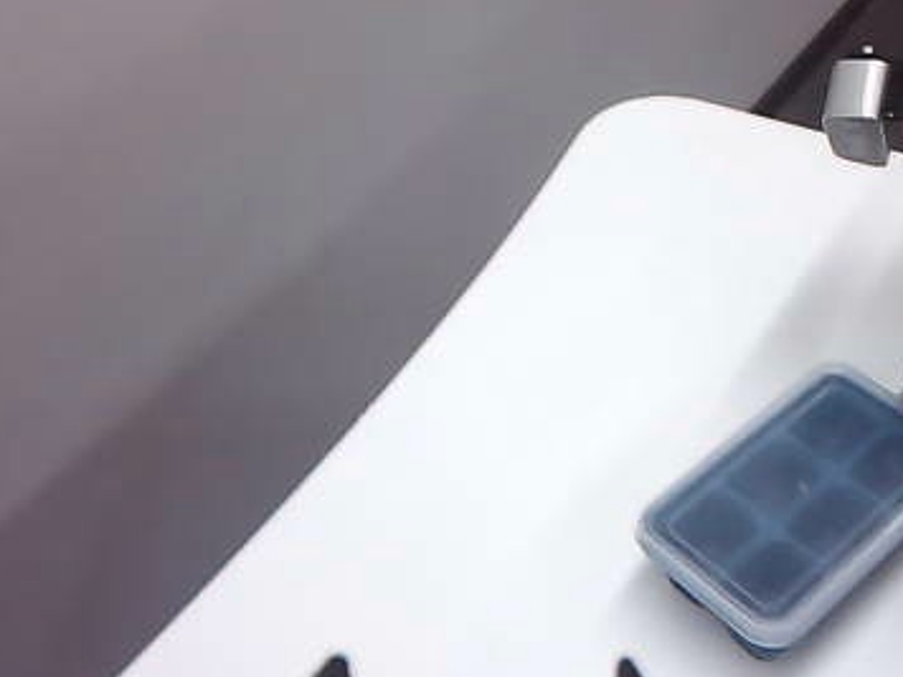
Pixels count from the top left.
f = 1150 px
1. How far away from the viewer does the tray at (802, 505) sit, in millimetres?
405 millimetres.
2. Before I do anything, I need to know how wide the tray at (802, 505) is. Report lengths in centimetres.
6.7 centimetres.
